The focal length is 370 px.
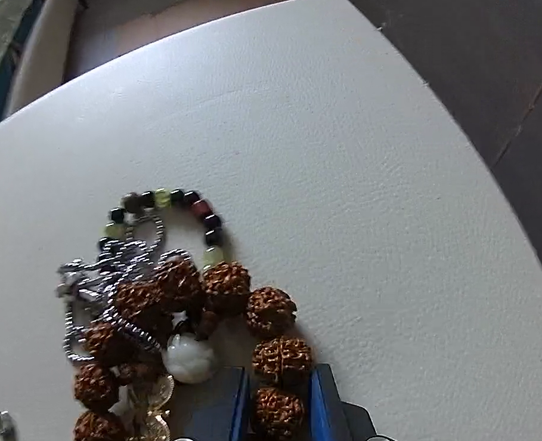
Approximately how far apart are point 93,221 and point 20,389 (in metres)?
0.088

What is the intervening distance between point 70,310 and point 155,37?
108.9 centimetres

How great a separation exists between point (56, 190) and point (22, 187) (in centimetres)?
3.2

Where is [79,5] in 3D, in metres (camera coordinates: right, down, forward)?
(-0.748, -0.900, 1.147)

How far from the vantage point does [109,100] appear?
0.201m

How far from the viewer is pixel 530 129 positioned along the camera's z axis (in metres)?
0.465

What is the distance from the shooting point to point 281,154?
0.162 meters

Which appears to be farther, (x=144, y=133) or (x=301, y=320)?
(x=144, y=133)

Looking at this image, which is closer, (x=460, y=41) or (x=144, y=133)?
(x=144, y=133)

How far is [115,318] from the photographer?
118mm

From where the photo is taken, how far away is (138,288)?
12.2cm

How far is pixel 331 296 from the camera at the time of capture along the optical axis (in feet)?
0.427

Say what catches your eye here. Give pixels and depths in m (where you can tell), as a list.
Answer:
- white pendant (190, 358): 0.114 m
- table (330, 113): 0.170 m
- multicoloured bead bracelet (175, 205)
- silver chain (110, 280)
- brown knobbly bead bracelet (276, 411)

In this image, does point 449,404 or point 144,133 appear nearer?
point 449,404

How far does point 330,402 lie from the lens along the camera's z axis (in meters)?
0.091

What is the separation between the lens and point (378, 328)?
0.122 m

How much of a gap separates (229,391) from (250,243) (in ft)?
0.205

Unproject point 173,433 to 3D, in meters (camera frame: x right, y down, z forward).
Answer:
(-0.036, 0.076, 0.113)
